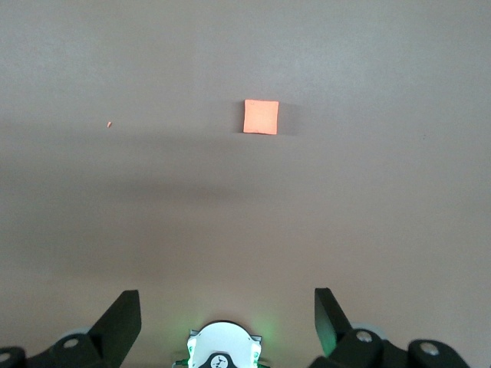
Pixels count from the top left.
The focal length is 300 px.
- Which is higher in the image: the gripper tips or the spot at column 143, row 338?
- The gripper tips.
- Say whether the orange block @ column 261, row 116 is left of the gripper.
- Nope.
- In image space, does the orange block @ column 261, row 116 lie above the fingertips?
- Yep.
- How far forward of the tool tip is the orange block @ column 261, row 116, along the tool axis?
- 401 mm.
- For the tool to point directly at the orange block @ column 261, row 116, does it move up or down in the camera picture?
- Up.
